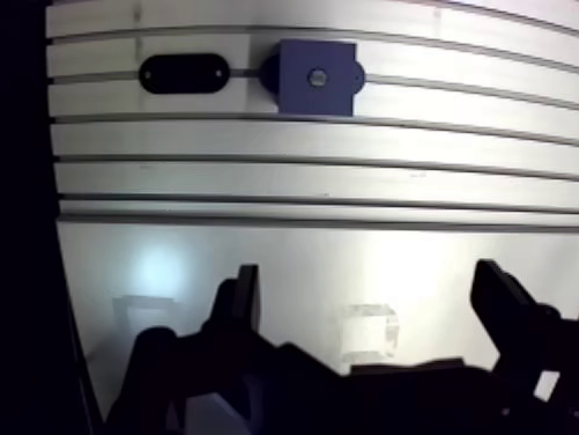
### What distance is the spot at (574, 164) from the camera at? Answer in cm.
52.6

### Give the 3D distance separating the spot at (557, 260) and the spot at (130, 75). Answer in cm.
63.0

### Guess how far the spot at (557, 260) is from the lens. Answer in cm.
56.3

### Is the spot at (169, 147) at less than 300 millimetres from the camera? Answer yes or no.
No

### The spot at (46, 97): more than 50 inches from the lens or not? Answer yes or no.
No

